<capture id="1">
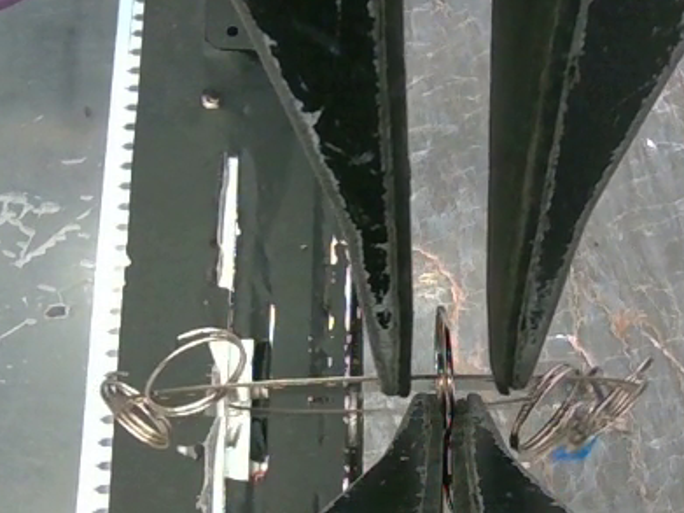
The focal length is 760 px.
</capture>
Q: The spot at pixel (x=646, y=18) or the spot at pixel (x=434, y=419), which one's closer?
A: the spot at pixel (x=646, y=18)
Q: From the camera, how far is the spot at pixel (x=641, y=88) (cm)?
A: 8.5cm
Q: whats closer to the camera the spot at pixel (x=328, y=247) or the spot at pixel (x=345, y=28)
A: the spot at pixel (x=345, y=28)
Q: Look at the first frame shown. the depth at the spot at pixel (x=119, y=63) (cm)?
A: 43.2cm
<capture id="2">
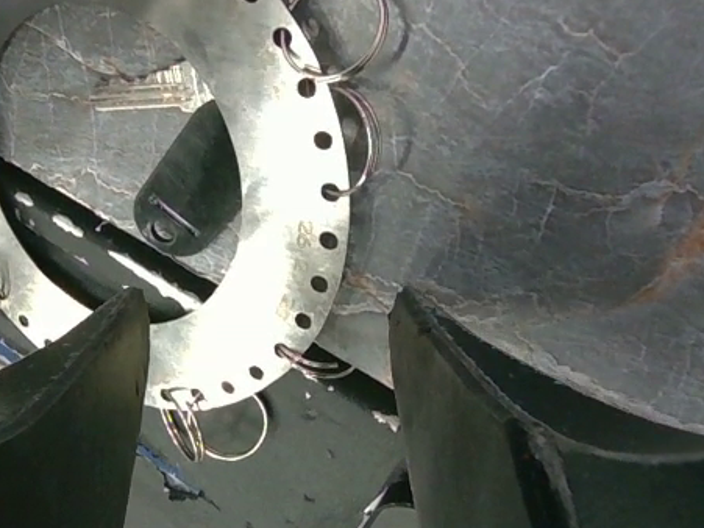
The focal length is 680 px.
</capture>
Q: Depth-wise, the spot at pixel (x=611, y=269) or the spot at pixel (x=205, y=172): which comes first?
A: the spot at pixel (x=611, y=269)
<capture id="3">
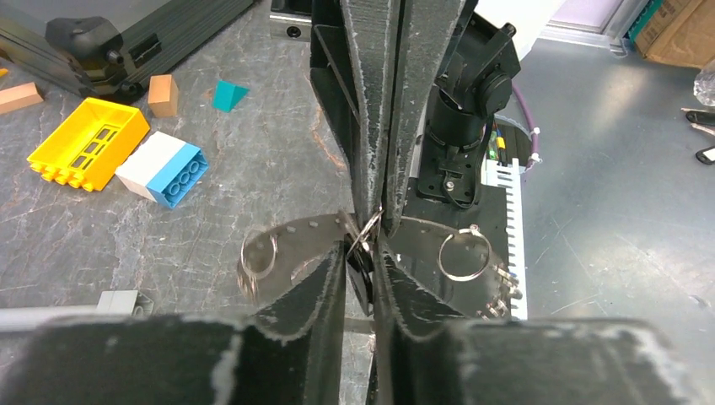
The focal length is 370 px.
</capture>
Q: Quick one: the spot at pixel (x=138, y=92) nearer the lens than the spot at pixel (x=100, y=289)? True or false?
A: false
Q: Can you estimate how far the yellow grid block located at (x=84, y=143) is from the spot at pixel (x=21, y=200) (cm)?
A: 8.4cm
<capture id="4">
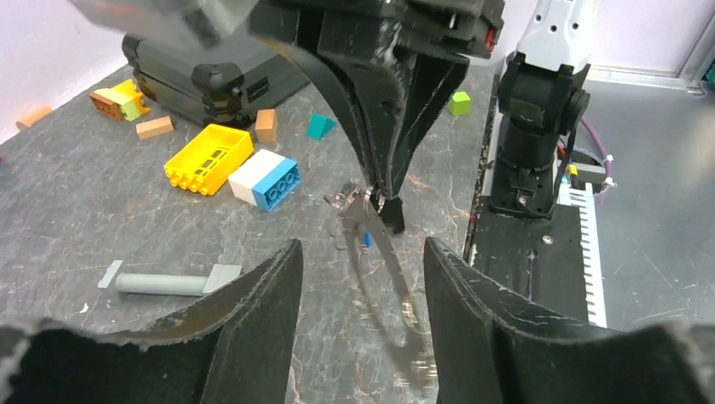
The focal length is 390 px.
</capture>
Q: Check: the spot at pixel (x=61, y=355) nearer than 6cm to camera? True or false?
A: true
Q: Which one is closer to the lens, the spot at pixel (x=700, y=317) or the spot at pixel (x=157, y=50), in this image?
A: the spot at pixel (x=700, y=317)
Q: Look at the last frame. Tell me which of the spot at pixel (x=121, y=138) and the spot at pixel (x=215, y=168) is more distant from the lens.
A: the spot at pixel (x=121, y=138)
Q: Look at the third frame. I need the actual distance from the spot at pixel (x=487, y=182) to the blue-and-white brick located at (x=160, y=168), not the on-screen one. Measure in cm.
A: 35.2cm
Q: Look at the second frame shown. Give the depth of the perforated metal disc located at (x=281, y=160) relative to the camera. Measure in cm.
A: 15.3cm
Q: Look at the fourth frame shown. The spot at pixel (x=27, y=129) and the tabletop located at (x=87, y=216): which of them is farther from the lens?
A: the spot at pixel (x=27, y=129)
